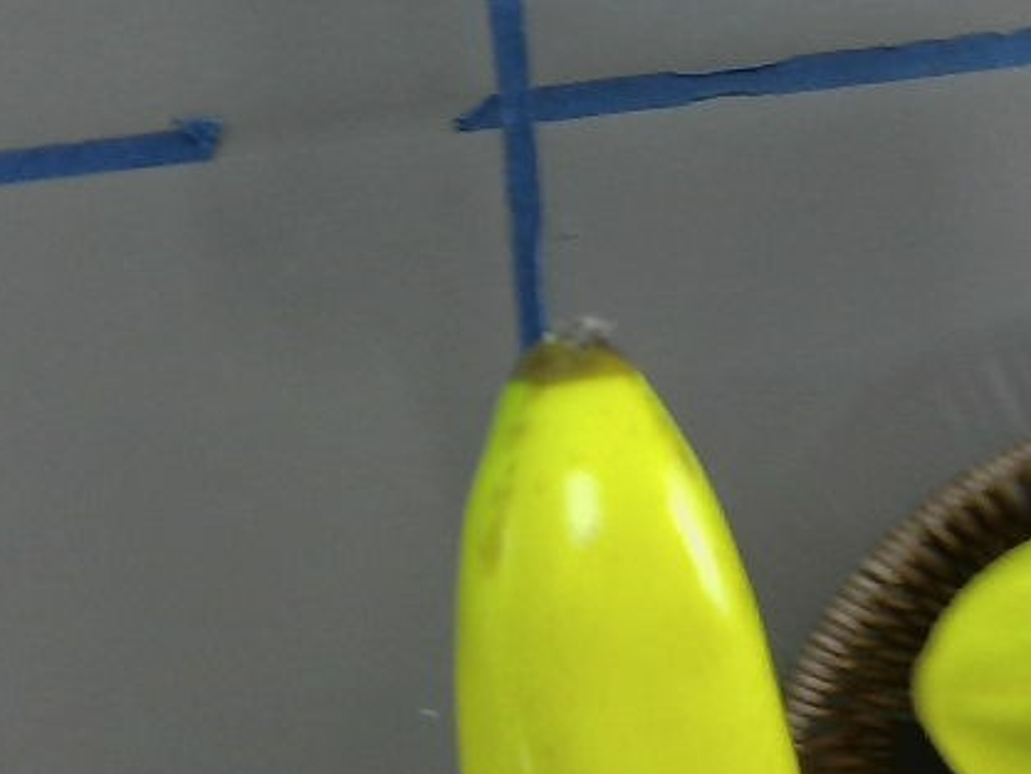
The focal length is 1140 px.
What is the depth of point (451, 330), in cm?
32.6
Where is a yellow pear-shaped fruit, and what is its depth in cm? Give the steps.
Position in the image: (629, 762)
Edge pixels: (458, 650), (759, 625)
Size in pixels = √((759 − 458)² + (650 − 625)²) = 302 px
True size ≈ 3.6 cm
Depth = focal length × true size / size in pixels = 1140 × 3.6 / 302 = 13.6 cm
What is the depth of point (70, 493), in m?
0.340
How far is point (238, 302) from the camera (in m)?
0.333
